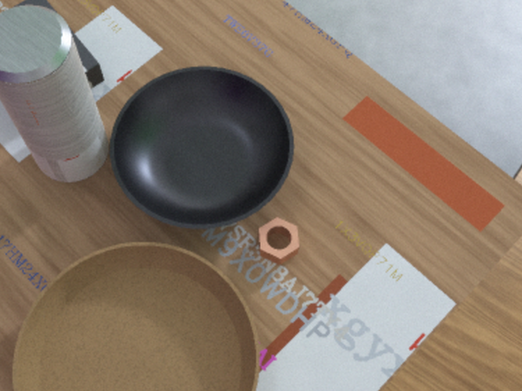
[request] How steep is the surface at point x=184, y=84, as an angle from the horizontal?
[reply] around 56°
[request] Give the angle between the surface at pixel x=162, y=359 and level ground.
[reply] around 0°
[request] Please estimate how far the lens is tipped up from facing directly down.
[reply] around 24°
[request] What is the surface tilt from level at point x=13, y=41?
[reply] around 0°
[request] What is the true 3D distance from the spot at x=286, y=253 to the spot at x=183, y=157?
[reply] around 10.4cm
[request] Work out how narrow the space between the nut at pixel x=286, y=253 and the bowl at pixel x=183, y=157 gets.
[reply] around 1.3cm
